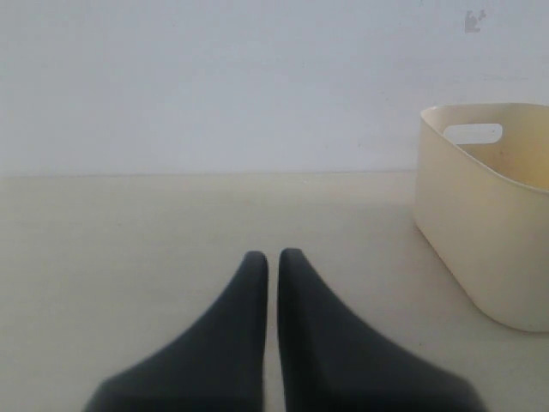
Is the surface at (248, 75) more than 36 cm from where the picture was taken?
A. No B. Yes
B
